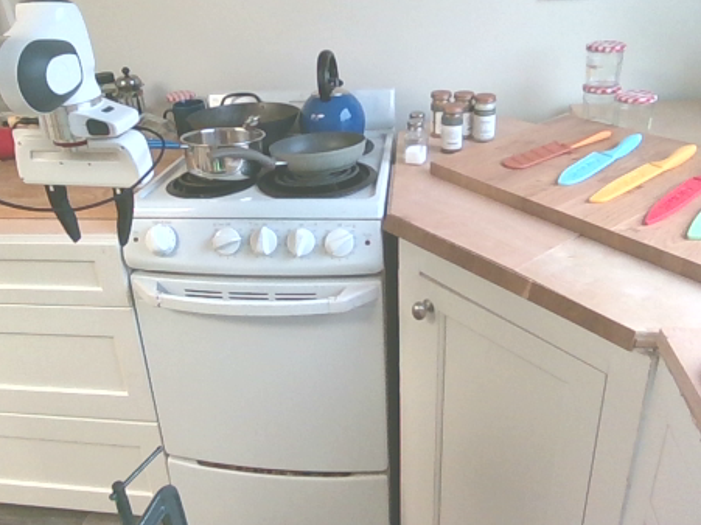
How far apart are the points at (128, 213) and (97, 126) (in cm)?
14.8
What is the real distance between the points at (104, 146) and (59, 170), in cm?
9.3
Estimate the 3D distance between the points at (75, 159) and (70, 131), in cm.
5.8
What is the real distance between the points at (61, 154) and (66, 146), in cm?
3.4
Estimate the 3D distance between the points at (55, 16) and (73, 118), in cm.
13.0
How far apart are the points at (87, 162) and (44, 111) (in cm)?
14.0
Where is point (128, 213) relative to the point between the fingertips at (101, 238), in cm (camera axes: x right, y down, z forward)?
5.0, -3.9, -3.3
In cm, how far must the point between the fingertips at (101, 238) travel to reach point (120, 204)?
8.5
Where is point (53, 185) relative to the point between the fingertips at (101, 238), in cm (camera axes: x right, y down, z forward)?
-5.9, -8.0, -3.4
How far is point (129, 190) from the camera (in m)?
0.876
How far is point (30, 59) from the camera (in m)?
0.686
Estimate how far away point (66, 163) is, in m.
0.856
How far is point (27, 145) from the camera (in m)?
0.859
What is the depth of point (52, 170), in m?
0.867
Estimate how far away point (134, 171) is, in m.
0.828
